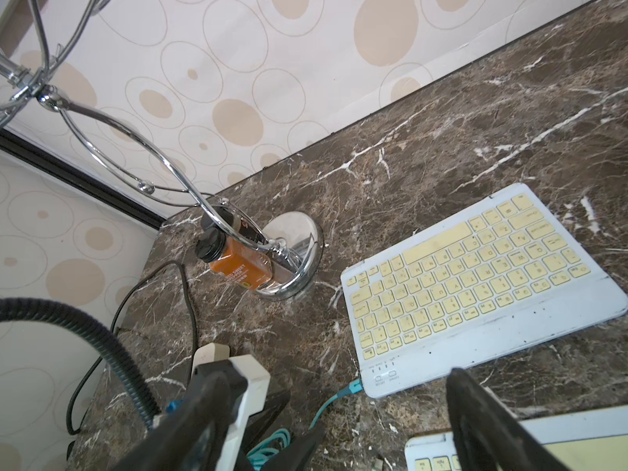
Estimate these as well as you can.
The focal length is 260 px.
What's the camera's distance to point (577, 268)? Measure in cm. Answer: 22.0
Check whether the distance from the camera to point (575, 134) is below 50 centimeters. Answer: Yes.
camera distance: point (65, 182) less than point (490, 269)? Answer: No.
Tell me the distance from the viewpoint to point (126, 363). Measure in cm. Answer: 16.2
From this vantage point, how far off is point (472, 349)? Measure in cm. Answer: 24.0
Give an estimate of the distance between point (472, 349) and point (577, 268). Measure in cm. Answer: 11.8
